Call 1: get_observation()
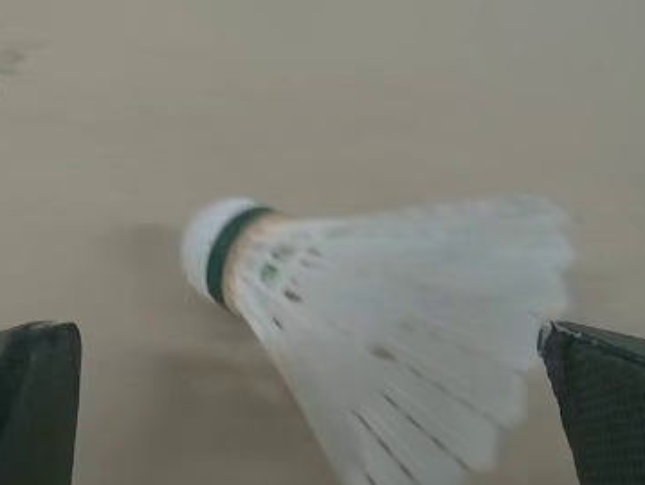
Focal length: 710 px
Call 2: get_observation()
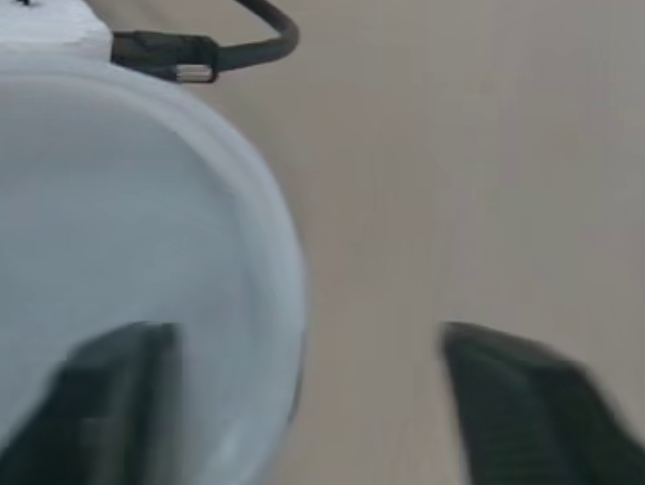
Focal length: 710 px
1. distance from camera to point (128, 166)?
10 cm.
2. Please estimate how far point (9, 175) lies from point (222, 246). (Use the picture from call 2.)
Estimated: 3 cm.
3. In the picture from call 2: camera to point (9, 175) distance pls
Point (9, 175) sits about 10 cm away.
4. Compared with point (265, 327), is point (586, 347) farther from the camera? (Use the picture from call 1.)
no
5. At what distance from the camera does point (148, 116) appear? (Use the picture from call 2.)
Around 10 cm.
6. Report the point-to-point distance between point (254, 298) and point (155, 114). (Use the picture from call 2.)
It comes to 3 cm.
